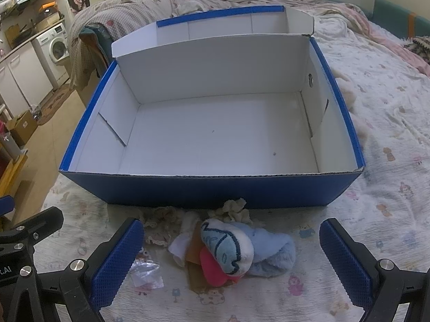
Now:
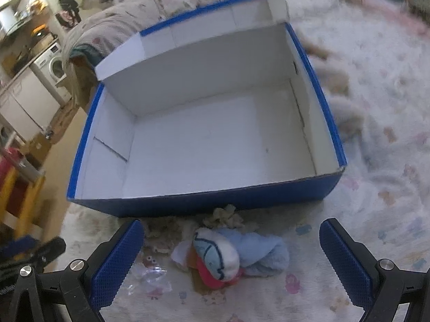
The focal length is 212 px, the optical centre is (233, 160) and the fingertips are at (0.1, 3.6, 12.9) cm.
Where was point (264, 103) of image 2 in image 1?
[274, 109]
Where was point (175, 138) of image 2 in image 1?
[180, 129]
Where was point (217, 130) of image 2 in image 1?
[225, 127]
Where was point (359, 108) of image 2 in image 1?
[365, 126]
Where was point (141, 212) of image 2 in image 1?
[141, 197]
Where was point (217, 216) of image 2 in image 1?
[227, 209]
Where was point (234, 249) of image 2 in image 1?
[250, 241]
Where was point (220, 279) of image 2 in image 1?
[231, 274]
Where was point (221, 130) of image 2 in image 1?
[229, 128]
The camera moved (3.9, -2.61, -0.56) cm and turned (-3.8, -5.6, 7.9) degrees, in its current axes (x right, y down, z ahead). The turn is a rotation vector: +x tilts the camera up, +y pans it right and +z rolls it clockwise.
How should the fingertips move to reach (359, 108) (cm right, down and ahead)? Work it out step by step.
In image 1: (365, 126)
Lens distortion: too large to triangulate
Depth by eye ≈ 27.0 cm
Right of the camera ≈ 19.0 cm
Down from the camera ≈ -7.7 cm
Offset = (right, down, depth) − fingertips = (19.0, -7.7, 27.0) − (0.1, 3.6, 12.9) = (18.9, -11.3, 14.1) cm
If I closed now, would that point be between the fingertips? no
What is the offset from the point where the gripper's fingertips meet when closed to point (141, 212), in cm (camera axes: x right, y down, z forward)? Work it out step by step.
In image 1: (141, 197)
Lens distortion: too large to triangulate
Depth by eye ≈ 25.8 cm
Right of the camera ≈ -12.1 cm
Down from the camera ≈ 6.9 cm
Offset = (right, down, depth) − fingertips = (-12.1, 6.9, 25.8) − (0.1, 3.6, 12.9) = (-12.2, 3.3, 12.9) cm
If I closed now, would that point be between the fingertips? no
